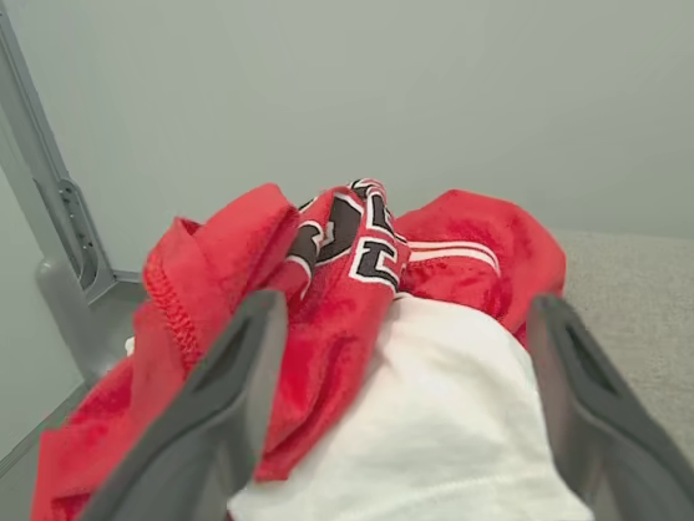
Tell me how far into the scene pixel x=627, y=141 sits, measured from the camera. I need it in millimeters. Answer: 630 mm
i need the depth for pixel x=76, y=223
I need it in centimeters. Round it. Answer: 97 cm
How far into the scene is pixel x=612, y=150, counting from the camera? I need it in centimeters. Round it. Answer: 64 cm
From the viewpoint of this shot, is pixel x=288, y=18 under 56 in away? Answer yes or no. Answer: yes
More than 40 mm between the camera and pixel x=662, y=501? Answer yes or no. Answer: yes
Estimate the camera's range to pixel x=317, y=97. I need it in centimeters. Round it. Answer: 74 cm
